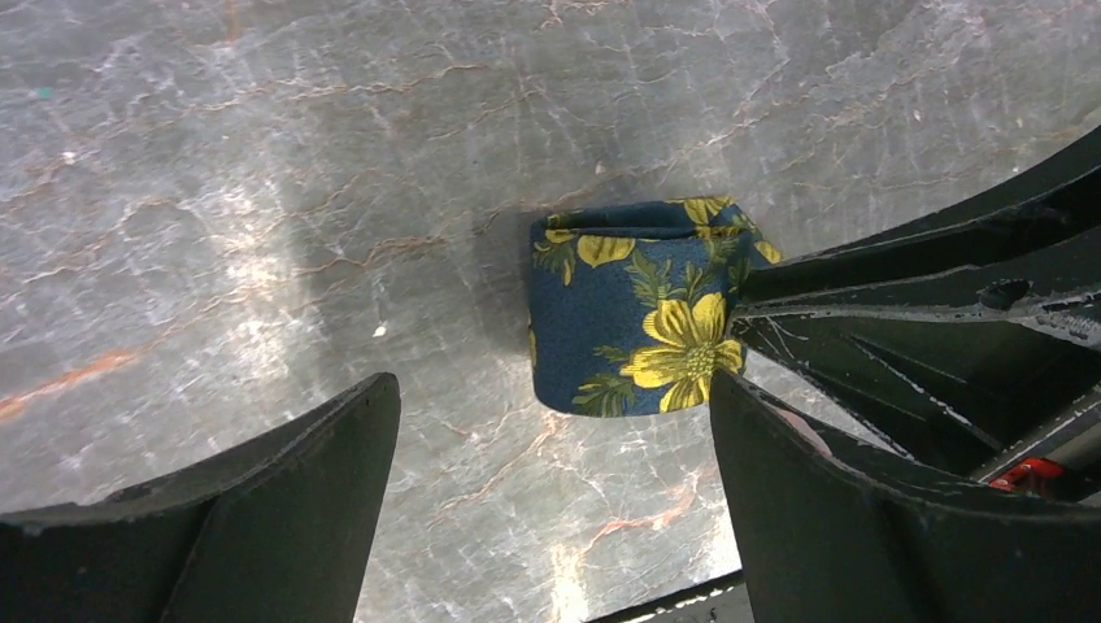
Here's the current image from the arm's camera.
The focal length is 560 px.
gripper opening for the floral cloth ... 67 mm
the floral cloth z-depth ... 165 mm
